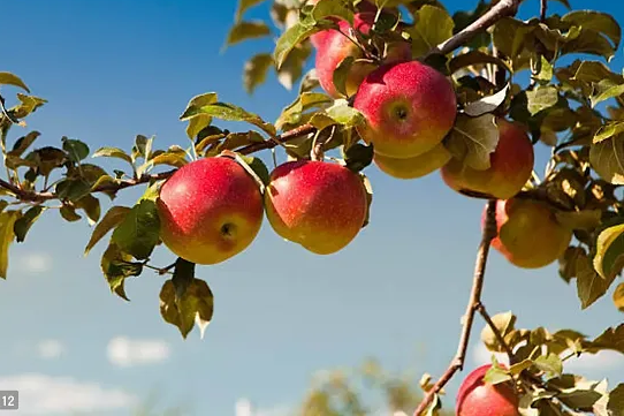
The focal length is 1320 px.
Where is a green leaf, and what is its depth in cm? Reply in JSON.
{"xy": [228, 114], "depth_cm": 96.6}
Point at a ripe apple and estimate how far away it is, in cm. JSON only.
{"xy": [210, 210], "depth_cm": 95.3}
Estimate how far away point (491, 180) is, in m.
1.116
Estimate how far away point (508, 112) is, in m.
1.141
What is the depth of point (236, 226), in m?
0.968
